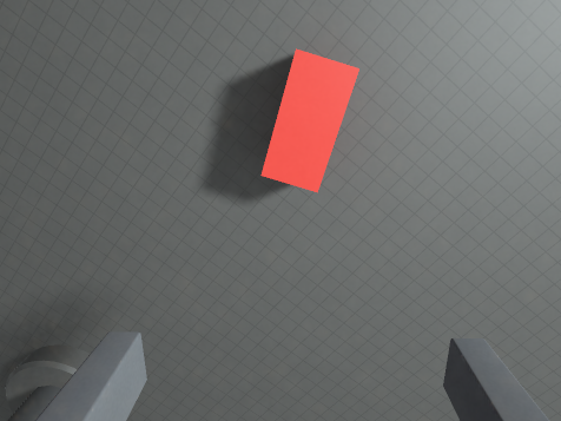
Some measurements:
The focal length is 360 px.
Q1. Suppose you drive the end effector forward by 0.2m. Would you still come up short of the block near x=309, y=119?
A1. No

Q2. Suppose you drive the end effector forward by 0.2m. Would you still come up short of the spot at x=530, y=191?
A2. No

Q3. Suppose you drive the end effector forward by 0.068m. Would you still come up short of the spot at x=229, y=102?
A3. Yes

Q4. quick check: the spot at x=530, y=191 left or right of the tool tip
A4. Right.

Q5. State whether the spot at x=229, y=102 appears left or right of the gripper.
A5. Hmm, left.

